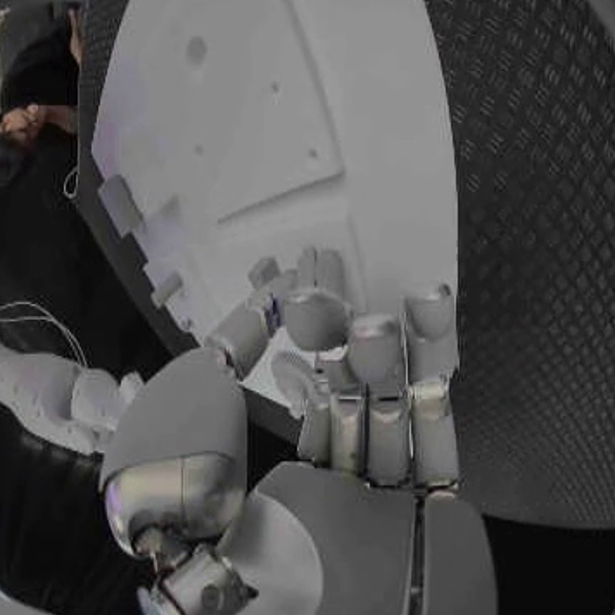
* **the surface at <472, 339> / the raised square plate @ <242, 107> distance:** 0.161 m
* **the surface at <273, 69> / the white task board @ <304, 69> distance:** 0.016 m
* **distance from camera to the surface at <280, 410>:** 0.348 m
